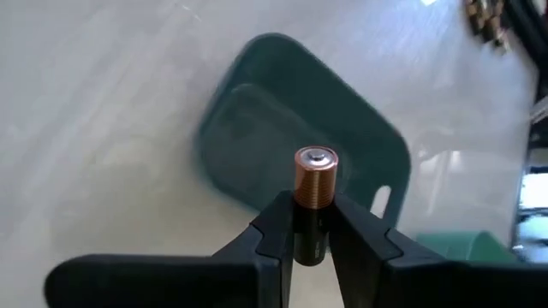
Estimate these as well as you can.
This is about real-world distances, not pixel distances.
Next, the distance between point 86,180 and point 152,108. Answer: 0.060 m
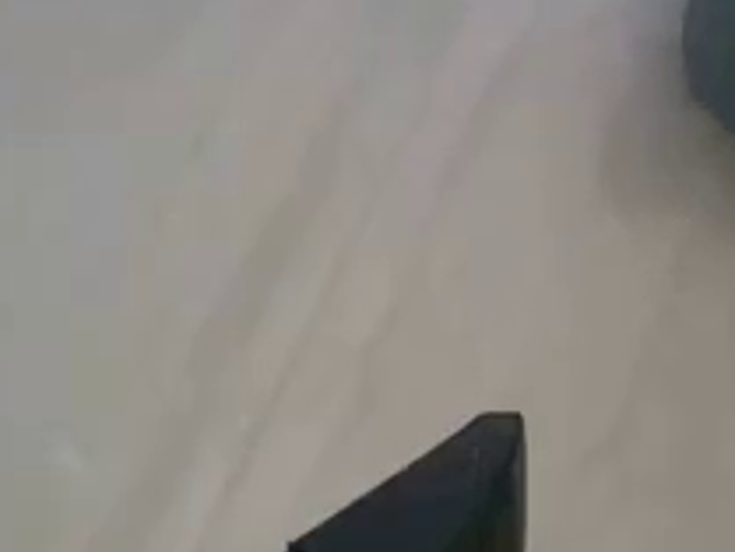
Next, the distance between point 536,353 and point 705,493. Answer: 0.051 m
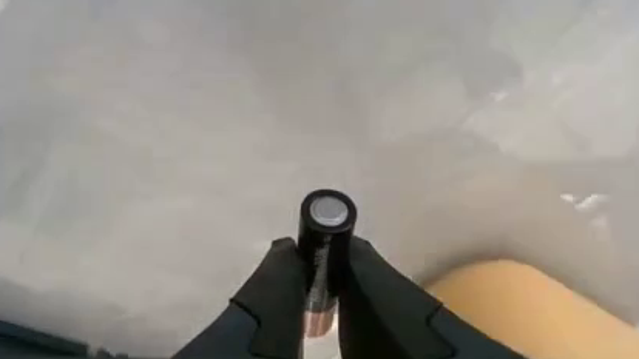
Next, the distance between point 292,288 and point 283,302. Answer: 0.006 m
